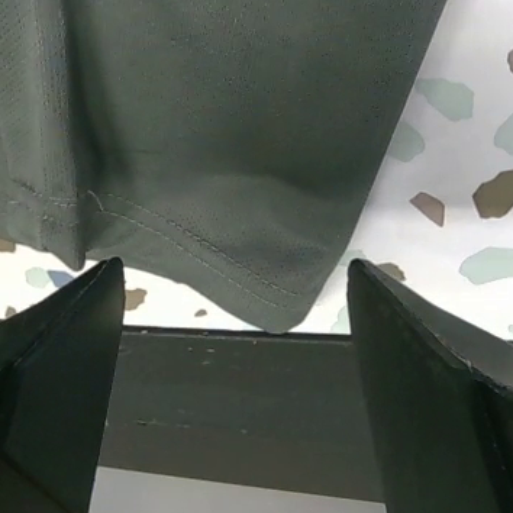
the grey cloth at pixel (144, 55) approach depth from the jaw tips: 0.049 m
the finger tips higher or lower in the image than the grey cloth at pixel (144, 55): lower
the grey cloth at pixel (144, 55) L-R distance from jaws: left: 0.025 m
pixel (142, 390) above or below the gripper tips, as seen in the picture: below
